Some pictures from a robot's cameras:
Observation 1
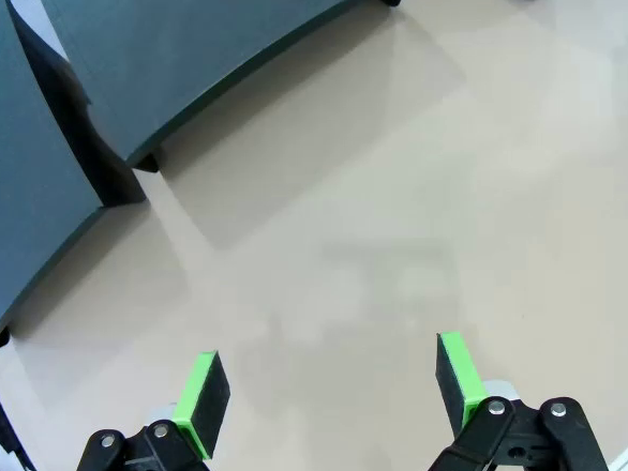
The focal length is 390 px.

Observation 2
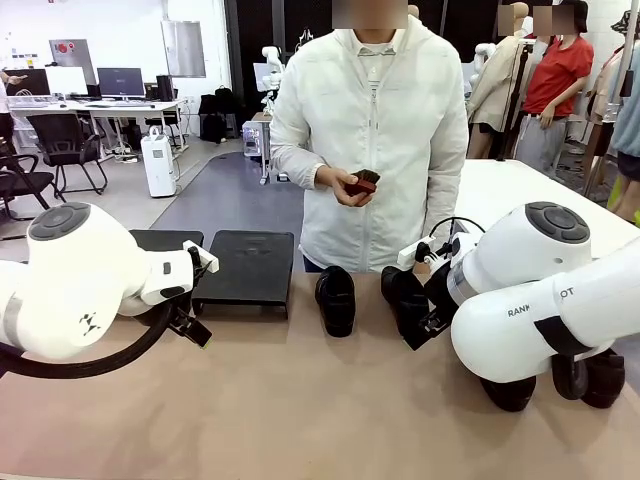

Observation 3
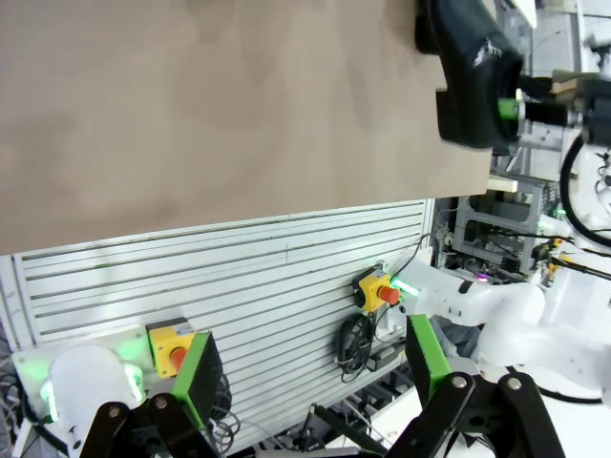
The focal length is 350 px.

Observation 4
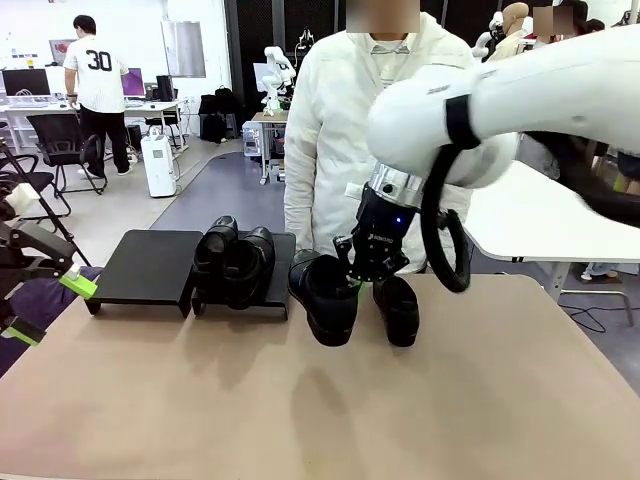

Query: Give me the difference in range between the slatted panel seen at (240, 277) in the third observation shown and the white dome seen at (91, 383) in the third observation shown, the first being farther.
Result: About 24.0cm further away.
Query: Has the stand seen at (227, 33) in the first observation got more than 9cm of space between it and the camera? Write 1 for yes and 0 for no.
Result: 1
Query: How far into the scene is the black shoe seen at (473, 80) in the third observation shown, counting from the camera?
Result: 33.1cm, roughly.
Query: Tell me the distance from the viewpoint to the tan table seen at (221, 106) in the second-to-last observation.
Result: Looks like 37.6cm.
